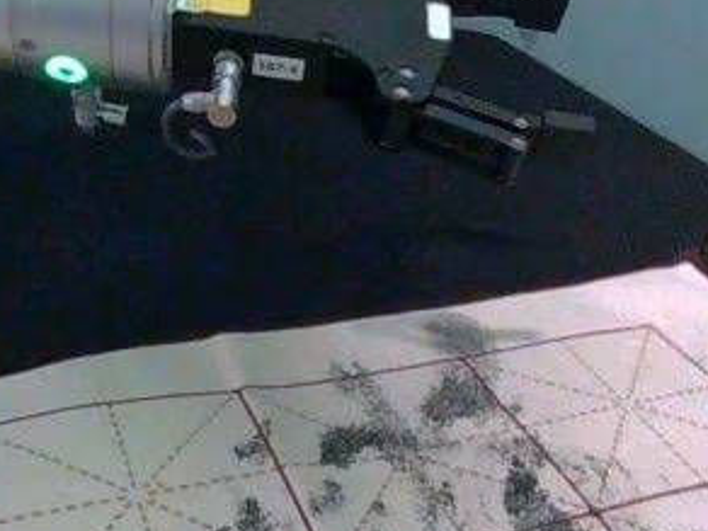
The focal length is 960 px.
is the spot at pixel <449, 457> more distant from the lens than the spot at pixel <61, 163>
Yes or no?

No.

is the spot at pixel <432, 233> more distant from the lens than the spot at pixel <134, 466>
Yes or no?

Yes.

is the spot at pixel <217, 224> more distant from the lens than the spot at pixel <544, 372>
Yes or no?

Yes.

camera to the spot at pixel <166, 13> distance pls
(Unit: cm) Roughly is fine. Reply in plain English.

That's 33 cm.

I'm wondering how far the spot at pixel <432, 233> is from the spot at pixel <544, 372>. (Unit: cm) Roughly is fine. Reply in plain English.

Straight line: 12 cm.

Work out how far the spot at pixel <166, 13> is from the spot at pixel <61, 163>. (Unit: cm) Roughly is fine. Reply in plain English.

About 22 cm.

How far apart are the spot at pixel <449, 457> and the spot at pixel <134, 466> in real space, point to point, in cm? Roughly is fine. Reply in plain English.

The distance is about 11 cm.

